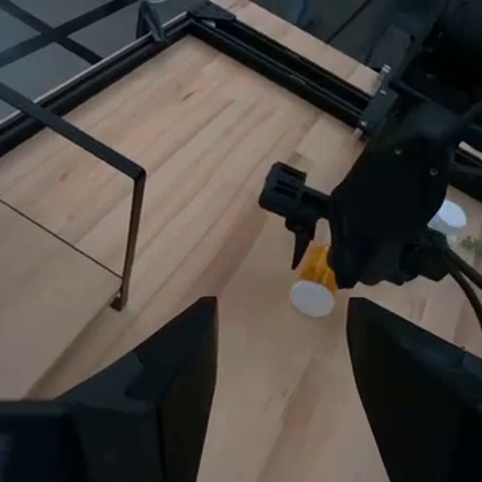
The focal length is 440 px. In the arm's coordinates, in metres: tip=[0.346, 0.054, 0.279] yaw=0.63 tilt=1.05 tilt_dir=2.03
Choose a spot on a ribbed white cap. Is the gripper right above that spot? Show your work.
Ribbed white cap: at (449, 221)
Spot straight below the gripper: below the image
Error right in the image ~ 0.270 m
Error up in the image ~ 0.262 m
Image right, in the arm's axes = (cos(yaw), sin(yaw)) = (cos(0.63), sin(0.63)) = (0.808, 0.589)
Image up, in the arm's axes = (-sin(yaw), cos(yaw)) = (-0.589, 0.808)
Move = error right * image right + error up * image up = 0.270 * (0.808, 0.589) + 0.262 * (-0.589, 0.808) = (0.064, 0.371) m
Target = tip + move = (0.346, 0.054) + (0.064, 0.371) = (0.410, 0.425) m
Distance to move = sqrt(0.064**2 + 0.371**2) = 0.376 m
Lined up (within 0.02 m)? 0.376 >= 0.02, so no
